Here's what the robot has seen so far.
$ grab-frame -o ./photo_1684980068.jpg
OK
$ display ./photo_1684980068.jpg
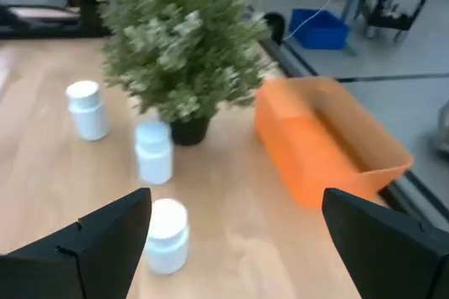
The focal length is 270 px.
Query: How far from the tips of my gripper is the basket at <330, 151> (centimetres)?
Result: 32.6 cm
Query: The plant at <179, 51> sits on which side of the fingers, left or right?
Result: left
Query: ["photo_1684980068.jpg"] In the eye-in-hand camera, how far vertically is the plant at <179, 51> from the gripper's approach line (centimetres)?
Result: up by 5.5 cm
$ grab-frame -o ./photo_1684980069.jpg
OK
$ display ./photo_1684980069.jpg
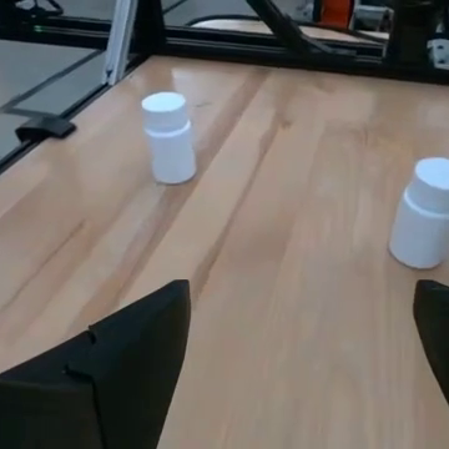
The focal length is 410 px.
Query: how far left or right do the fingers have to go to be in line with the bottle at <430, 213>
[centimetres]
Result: right by 9.6 cm
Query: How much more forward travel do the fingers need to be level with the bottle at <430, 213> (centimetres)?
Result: 14.7 cm
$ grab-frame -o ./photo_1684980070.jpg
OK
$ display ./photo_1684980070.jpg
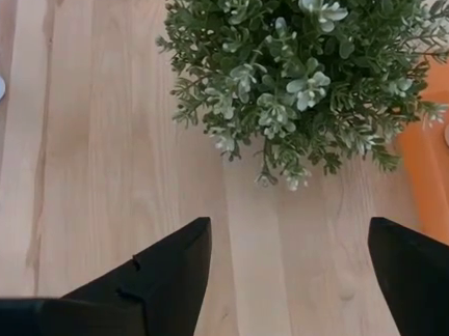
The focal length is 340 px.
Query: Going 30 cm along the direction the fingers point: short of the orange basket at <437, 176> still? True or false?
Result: false
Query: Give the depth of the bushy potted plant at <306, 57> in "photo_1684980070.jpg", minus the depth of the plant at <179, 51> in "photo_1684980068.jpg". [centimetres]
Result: -5.9 cm
